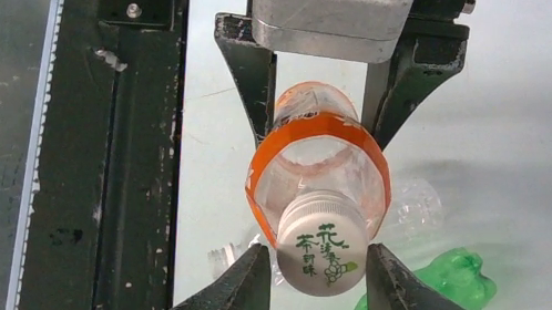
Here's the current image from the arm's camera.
Suppose a depth sensor read the green bottle at (450, 275) as exactly as far away as the white cap at (323, 239), and the reading for the white cap at (323, 239) was accurate. Was the reading for the green bottle at (450, 275) too high or too low?
too low
For someone opposite the camera, to bring the white cap at (323, 239) closer to the green bottle at (450, 275), should I say move it to your left or right?
left
